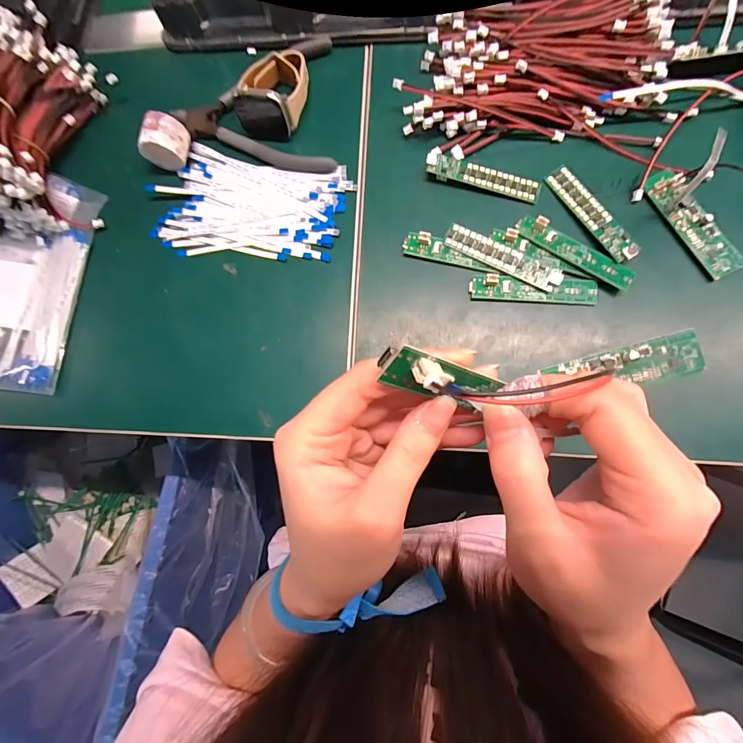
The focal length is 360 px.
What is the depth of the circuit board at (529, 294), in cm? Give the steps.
Edge pixels: (468, 285), (598, 292)
Actual span ≈ 9.1 cm
Span in pixels = √((598 − 468)² + (292 − 285)²) = 130 px
Distance from the camera = focal length × actual span ÷ span in pixels = 360 × 9.1 ÷ 130 = 25.2 cm
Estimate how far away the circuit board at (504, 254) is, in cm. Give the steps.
Edge pixels: (448, 232), (560, 284)
Actual span ≈ 8.7 cm
Span in pixels = √((560 − 448)² + (284 − 232)²) = 123 px
Distance from the camera = focal length × actual span ÷ span in pixels = 360 × 8.7 ÷ 123 = 25.5 cm
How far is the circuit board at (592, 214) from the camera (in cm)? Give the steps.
Edge pixels: (553, 171), (632, 259)
Actual span ≈ 8.3 cm
Span in pixels = √((632 − 553)² + (259 − 171)²) = 118 px
Distance from the camera = focal length × actual span ÷ span in pixels = 360 × 8.3 ÷ 118 = 25.3 cm
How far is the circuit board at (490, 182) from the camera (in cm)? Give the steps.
Edge pixels: (426, 163), (538, 192)
Actual span ≈ 8.6 cm
Span in pixels = √((538 − 426)² + (192 − 163)²) = 116 px
Distance from the camera = focal length × actual span ÷ span in pixels = 360 × 8.6 ÷ 116 = 26.7 cm
